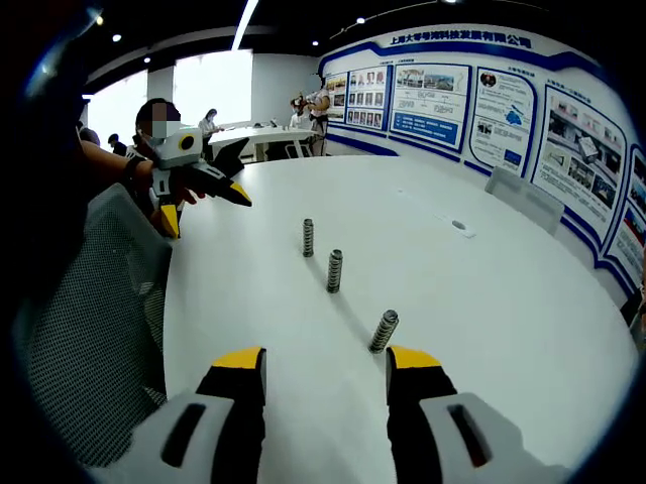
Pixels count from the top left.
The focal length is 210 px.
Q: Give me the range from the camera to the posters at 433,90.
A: 1.684 meters
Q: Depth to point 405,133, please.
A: 2.332 meters
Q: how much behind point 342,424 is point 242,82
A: 2.846 meters
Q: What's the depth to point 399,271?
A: 0.305 meters
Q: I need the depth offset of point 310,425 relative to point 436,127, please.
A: -1.761 meters
